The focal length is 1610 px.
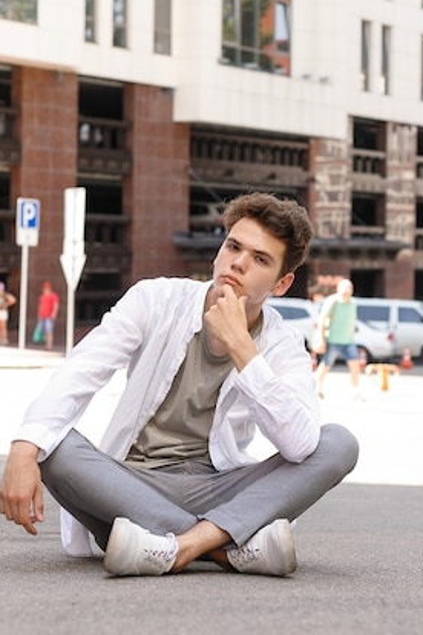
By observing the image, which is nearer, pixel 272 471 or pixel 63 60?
pixel 272 471

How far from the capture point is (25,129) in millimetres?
41950

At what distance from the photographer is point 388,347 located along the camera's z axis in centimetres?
3847

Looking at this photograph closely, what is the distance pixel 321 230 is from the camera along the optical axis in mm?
50647

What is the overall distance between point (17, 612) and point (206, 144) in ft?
147

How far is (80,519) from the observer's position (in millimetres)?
5591

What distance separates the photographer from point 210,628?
383 centimetres

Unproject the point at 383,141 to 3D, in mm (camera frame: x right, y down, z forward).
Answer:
(5875, -5979, 54798)

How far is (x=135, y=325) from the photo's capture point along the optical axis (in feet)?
18.5

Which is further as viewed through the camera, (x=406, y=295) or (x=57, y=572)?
(x=406, y=295)

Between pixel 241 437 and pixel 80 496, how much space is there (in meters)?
0.70

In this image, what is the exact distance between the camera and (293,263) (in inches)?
227

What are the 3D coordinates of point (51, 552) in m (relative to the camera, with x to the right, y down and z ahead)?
(-0.61, 0.89, 6.14)

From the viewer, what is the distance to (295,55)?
161 feet

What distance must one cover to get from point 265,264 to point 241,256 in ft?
0.30

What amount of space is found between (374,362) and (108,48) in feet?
37.9

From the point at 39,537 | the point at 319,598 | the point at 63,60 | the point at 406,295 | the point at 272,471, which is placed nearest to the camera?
the point at 319,598

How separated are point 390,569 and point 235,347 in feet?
3.87

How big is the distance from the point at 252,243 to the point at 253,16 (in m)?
42.4

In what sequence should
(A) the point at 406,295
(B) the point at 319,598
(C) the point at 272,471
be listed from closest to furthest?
(B) the point at 319,598 < (C) the point at 272,471 < (A) the point at 406,295

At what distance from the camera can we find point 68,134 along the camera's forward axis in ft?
141

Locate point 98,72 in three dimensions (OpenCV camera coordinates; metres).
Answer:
(-3.02, -6.55, 43.04)

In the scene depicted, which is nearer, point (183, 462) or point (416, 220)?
point (183, 462)
